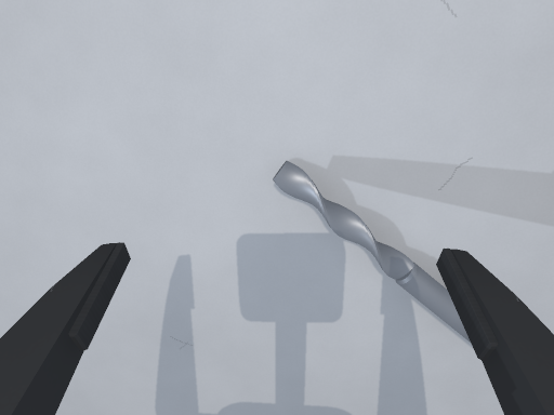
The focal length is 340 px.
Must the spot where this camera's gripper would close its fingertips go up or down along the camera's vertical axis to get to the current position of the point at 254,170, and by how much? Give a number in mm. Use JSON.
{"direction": "up", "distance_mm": 29}

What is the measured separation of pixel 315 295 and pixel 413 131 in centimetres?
8.7

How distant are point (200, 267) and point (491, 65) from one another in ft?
0.49

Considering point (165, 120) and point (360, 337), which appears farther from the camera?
point (360, 337)

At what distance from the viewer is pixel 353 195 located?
5.76 inches

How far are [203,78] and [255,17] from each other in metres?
0.03

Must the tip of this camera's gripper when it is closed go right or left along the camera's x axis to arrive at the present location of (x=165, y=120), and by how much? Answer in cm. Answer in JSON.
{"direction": "left", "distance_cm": 4.9}

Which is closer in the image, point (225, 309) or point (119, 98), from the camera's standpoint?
point (119, 98)

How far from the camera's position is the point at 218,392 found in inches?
7.66

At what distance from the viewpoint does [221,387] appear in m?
0.19

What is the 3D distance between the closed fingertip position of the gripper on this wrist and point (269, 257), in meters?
0.07

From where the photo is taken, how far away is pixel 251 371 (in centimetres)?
18.6

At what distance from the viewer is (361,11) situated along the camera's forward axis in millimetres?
122

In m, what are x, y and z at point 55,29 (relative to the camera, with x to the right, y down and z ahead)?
(-0.088, -0.071, 0.135)

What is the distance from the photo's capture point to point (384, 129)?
0.14m

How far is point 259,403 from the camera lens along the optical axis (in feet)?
0.64

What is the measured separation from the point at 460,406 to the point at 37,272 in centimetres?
23.5

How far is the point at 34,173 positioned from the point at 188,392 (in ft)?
0.47

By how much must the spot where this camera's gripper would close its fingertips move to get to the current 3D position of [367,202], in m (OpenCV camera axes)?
(0.038, -0.015, 0.051)

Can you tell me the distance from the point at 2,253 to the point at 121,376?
0.09 meters

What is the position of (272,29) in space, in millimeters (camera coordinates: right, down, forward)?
(-2, -67, 127)

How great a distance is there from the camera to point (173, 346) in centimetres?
18.6

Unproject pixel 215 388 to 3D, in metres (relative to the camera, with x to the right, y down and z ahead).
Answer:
(-0.035, 0.104, 0.193)

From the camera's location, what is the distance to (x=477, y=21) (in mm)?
120
